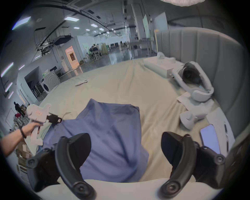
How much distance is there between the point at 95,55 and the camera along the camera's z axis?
483.9 centimetres

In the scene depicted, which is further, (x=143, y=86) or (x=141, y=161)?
(x=143, y=86)

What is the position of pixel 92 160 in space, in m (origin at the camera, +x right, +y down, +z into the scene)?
(-0.097, 0.181, 0.160)

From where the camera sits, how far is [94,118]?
283 millimetres

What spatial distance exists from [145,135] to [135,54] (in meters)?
3.778

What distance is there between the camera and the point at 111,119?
0.261 meters

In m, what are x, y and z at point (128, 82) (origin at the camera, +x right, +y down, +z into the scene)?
(0.021, -0.106, 0.444)

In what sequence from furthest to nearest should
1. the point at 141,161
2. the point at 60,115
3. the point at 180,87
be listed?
the point at 60,115 > the point at 180,87 > the point at 141,161

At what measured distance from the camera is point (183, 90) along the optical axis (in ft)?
0.973

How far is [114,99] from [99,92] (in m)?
0.142

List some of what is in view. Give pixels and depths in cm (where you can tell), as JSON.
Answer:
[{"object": "shirt", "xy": [112, 135], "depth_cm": 21.2}, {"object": "phone", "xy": [209, 138]}]

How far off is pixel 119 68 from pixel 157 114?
0.595m

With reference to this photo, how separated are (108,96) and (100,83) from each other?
18.8cm

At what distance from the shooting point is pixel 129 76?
50.1cm

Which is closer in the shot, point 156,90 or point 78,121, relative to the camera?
point 78,121

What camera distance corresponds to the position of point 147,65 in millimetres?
526

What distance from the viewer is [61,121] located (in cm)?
29.9

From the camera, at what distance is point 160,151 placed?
0.506ft
